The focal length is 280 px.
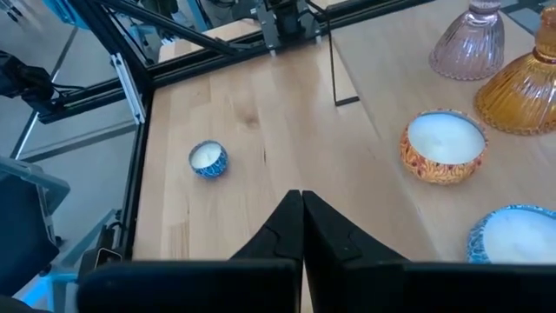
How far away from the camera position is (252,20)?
746mm

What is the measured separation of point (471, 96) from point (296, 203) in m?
0.278

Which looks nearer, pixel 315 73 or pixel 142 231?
pixel 142 231

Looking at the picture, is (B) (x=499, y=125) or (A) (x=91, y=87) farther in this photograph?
(A) (x=91, y=87)

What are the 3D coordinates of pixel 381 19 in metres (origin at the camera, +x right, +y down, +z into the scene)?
(0.143, -0.185, 0.383)

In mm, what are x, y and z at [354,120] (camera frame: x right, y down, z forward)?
(133, -60, 481)

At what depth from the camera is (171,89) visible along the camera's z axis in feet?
2.151

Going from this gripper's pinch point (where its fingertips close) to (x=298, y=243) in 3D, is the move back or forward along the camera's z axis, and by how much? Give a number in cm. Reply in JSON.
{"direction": "back", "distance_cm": 4.2}

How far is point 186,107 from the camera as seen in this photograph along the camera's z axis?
60.4cm

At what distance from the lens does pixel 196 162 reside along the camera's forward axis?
0.465 m

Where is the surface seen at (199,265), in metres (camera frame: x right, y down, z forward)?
(-0.010, 0.014, 0.035)

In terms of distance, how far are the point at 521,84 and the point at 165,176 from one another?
0.498 metres

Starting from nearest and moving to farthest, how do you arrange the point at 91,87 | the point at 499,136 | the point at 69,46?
the point at 499,136, the point at 91,87, the point at 69,46

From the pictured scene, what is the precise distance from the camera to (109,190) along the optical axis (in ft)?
5.331

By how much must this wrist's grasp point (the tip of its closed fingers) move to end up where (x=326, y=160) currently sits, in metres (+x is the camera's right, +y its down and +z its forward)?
(0.068, -0.011, 0.339)

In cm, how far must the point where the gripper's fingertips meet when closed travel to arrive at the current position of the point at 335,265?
4.5

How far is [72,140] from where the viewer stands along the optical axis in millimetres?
1997

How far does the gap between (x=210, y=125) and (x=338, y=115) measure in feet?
0.804

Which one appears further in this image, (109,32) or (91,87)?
(91,87)

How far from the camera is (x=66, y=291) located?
3.971 feet

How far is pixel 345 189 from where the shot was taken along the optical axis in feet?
1.352

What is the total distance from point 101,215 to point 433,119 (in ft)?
5.673

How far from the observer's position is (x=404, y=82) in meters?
0.312

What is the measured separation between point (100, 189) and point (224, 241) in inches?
61.97

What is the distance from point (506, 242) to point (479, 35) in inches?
9.21

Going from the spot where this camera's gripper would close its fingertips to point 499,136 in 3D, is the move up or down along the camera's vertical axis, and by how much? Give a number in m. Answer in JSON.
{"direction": "up", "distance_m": 0.035}

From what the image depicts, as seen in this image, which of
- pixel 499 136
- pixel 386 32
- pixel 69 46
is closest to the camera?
pixel 499 136
